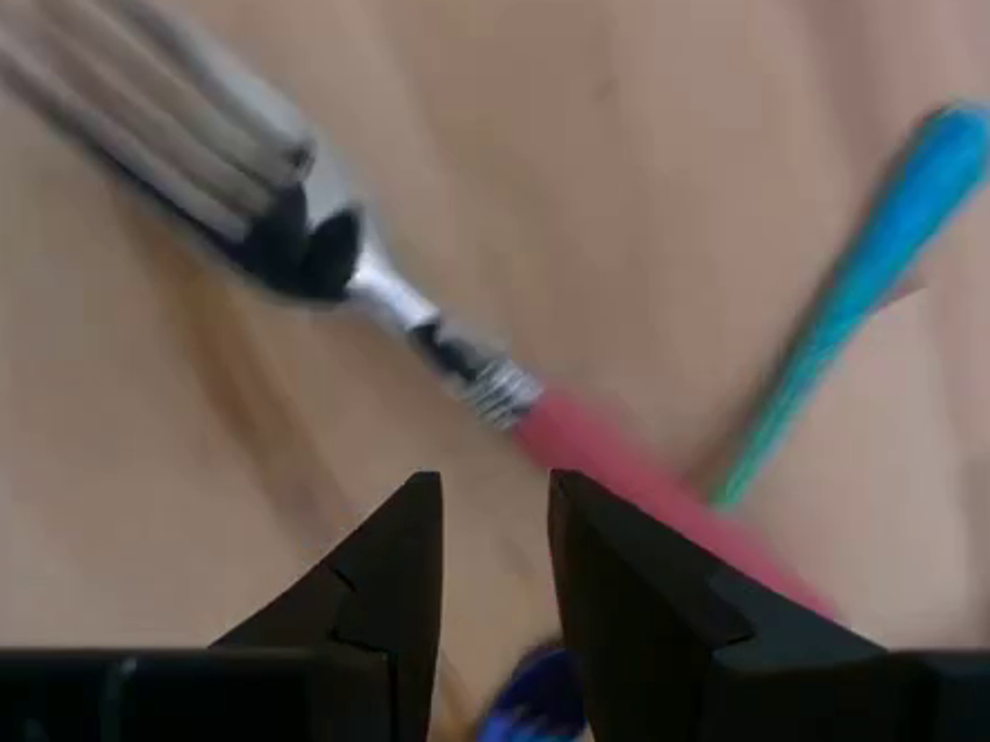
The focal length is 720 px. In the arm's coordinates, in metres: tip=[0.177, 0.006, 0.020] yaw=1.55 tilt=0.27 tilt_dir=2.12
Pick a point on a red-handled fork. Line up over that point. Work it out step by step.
Red-handled fork: pixel (396, 305)
Going straight down, the gripper lands at: (450, 432)
Offset right in the picture: about -0.012 m
Offset up in the picture: about 0.025 m
Picture right, in the arm's axes = (cos(yaw), sin(yaw)) = (cos(1.55), sin(1.55)) = (0.021, 1.000)
Picture up, in the arm's axes = (-sin(yaw), cos(yaw)) = (-1.000, 0.021)
Move = offset right * picture right + offset up * picture up = -0.012 * (0.021, 1.000) + 0.025 * (-1.000, 0.021) = (-0.025, -0.011) m
New position = tip + move = (0.177, 0.006) + (-0.025, -0.011) = (0.152, -0.005) m
Distance to move = sqrt((-0.025)^2 + (-0.011)^2) = 0.027 m
Lined up already (within 0.02 m)? 0.027 >= 0.02, so no
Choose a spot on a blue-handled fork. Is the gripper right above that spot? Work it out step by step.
Blue-handled fork: pixel (854, 267)
Going straight down, the gripper lands at: (450, 432)
Offset right in the picture: about 0.090 m
Offset up in the picture: about 0.030 m
Picture right, in the arm's axes = (cos(yaw), sin(yaw)) = (cos(1.55), sin(1.55)) = (0.021, 1.000)
Picture up, in the arm's axes = (-sin(yaw), cos(yaw)) = (-1.000, 0.021)
Move = offset right * picture right + offset up * picture up = 0.090 * (0.021, 1.000) + 0.030 * (-1.000, 0.021) = (-0.028, 0.091) m
New position = tip + move = (0.177, 0.006) + (-0.028, 0.091) = (0.149, 0.097) m
Distance to move = sqrt((-0.028)^2 + 0.091^2) = 0.095 m
Lined up (within 0.02 m)? 0.095 >= 0.02, so no
